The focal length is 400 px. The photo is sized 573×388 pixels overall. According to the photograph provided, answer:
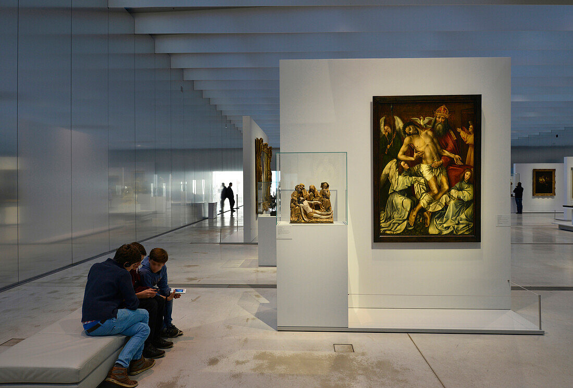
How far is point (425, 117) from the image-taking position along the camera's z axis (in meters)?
5.91

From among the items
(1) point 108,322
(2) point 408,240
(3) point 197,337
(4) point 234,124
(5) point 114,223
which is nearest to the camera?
(1) point 108,322

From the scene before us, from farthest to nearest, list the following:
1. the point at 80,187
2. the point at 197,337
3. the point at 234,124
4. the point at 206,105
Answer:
the point at 234,124 > the point at 206,105 > the point at 80,187 > the point at 197,337

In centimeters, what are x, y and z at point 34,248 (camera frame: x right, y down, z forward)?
(-522, 112, 828)

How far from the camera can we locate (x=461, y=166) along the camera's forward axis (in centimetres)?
589

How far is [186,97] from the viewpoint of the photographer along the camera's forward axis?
18328 mm

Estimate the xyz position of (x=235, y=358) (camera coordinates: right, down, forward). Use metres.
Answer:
(-0.57, 1.83, 4.47)

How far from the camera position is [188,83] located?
1847cm

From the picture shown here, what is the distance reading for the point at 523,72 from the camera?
15.8 m

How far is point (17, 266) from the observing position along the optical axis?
7848 millimetres

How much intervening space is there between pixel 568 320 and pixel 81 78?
1099 centimetres

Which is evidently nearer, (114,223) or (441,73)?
(441,73)

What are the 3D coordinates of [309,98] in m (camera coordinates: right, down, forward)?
(0.35, -1.46, 6.11)

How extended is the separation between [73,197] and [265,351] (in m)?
7.12

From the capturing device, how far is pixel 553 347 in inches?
186

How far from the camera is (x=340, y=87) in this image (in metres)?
6.09

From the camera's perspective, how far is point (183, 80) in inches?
698

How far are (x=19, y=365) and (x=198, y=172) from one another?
17.7 m

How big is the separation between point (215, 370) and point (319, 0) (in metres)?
8.82

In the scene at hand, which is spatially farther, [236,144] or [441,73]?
[236,144]

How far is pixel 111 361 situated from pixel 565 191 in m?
26.0

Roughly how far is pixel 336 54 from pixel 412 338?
11553mm
